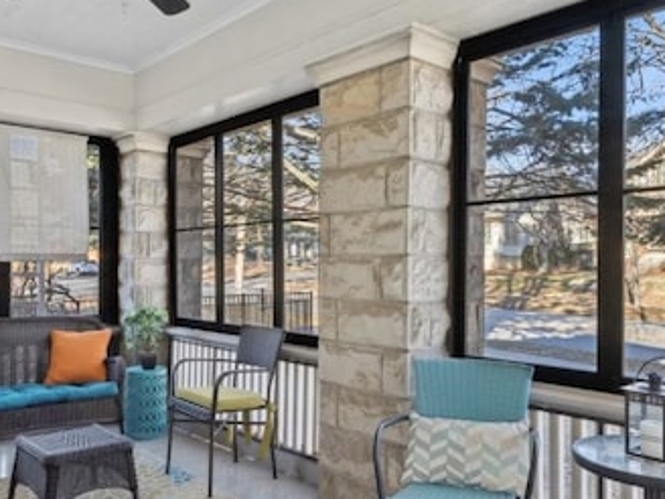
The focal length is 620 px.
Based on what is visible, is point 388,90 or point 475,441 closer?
point 475,441

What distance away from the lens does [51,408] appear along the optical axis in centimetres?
450

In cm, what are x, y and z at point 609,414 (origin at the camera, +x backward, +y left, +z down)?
(-253, -113, 68)

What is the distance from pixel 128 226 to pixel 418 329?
3407 millimetres

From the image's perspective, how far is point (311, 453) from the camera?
13.0 ft

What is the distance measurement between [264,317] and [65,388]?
1.59 m

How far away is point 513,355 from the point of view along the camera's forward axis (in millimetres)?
3016

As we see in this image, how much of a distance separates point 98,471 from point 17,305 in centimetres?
253

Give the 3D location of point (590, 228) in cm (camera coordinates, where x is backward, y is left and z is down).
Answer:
(-273, -114, -9)

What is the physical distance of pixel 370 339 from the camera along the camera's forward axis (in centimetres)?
316

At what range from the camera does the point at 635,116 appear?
8.59 feet

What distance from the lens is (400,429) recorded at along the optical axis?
9.92 feet

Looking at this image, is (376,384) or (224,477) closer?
(376,384)

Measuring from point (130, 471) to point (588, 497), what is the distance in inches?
88.7

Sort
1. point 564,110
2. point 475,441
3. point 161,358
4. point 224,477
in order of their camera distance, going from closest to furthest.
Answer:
1. point 475,441
2. point 564,110
3. point 224,477
4. point 161,358

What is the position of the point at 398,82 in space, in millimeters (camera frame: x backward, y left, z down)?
(-3049, -323, -816)

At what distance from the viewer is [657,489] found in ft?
6.08

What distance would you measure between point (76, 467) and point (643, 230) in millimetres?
2884

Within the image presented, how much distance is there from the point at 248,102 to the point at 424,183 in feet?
6.32

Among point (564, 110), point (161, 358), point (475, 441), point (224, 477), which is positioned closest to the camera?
point (475, 441)

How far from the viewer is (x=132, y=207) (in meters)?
5.48

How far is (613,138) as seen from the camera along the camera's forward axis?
265cm

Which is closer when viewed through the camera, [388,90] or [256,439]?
[388,90]
